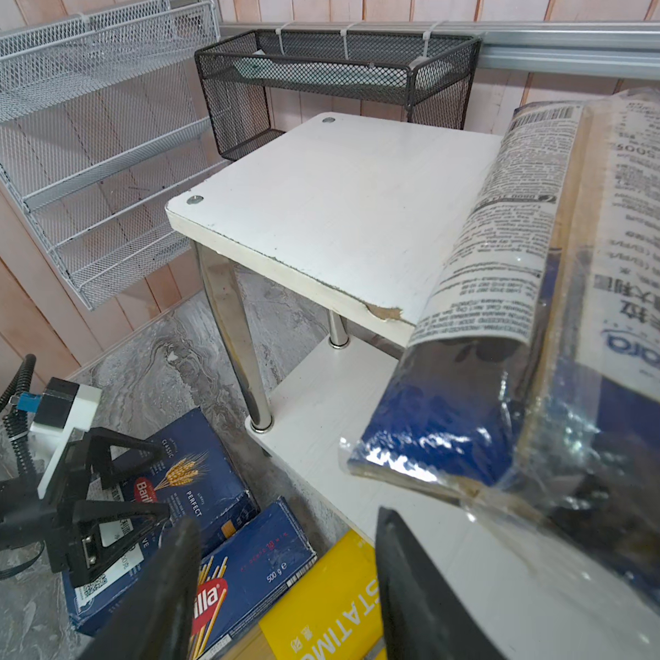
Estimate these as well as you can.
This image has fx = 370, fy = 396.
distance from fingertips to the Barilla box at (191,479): 0.368 metres
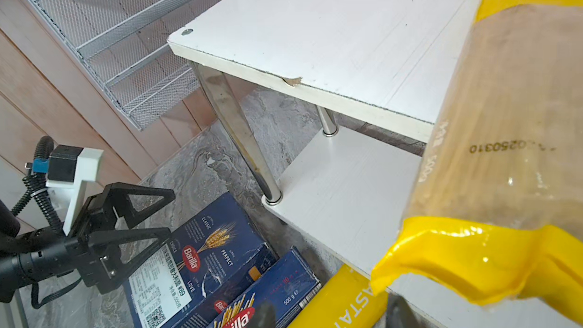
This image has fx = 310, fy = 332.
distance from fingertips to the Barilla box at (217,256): 0.429 metres
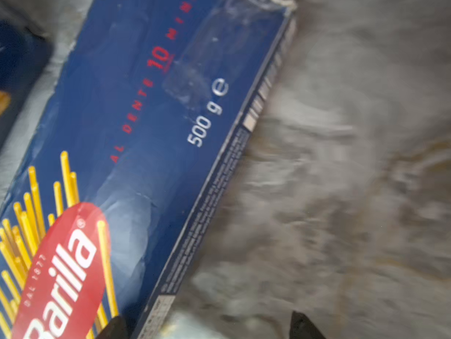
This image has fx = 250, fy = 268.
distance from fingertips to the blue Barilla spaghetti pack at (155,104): 0.084 metres
